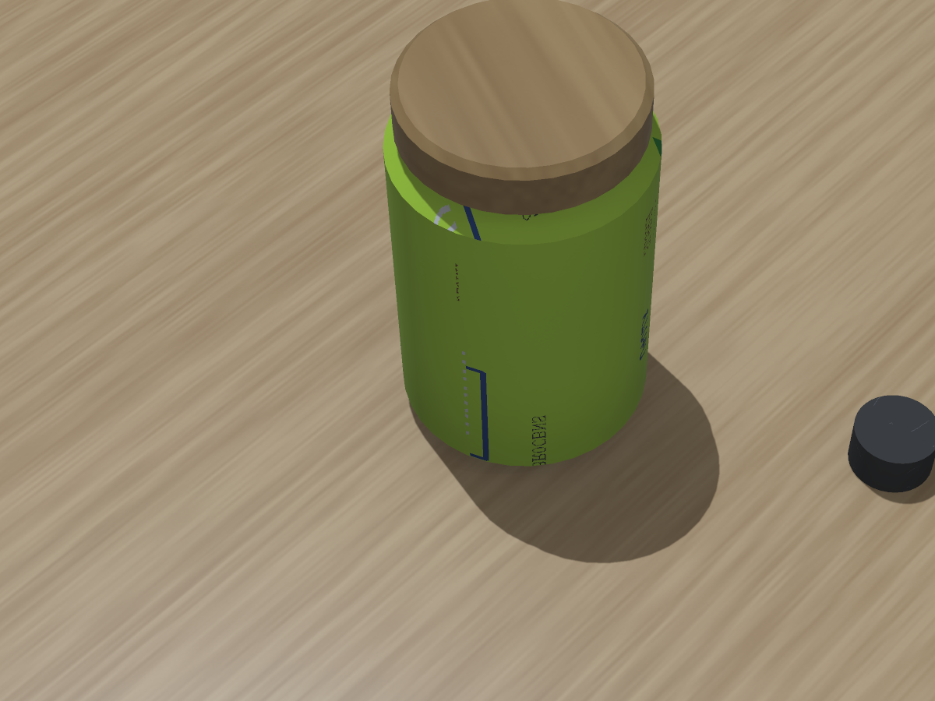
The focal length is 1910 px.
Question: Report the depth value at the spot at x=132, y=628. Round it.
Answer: 0.48 m

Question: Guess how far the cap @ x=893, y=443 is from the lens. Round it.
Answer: 0.49 m

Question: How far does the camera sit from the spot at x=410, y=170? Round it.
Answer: 0.44 m

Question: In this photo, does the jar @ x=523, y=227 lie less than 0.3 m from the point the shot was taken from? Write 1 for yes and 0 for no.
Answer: 0

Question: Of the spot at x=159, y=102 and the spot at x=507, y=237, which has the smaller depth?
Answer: The spot at x=507, y=237

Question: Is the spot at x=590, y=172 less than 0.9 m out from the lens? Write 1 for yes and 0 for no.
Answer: 1

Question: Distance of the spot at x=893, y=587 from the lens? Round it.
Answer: 0.48 m

